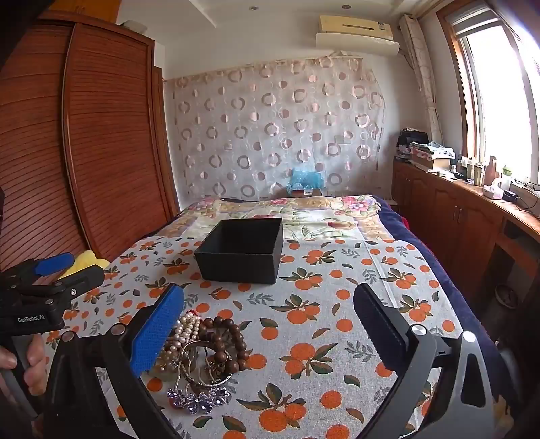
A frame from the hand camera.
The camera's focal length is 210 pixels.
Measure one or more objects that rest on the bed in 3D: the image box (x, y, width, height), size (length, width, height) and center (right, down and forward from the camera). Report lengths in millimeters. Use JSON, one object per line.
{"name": "brown wooden bead bracelet", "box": [198, 316, 51, 58], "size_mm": [75, 42, 33], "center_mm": [-49, 140, 198]}

